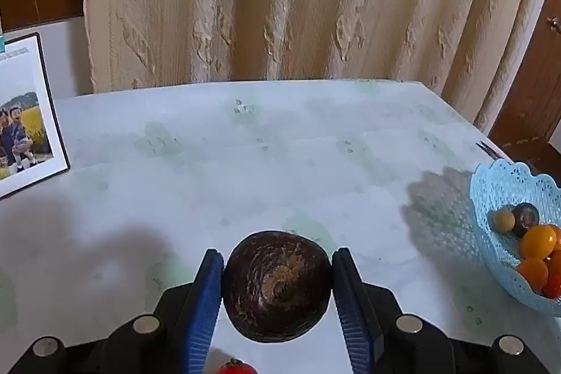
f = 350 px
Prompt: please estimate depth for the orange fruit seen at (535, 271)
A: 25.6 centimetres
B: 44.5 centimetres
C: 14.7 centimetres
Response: A

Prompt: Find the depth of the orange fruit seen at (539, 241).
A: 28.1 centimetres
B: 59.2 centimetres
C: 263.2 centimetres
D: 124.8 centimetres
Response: A

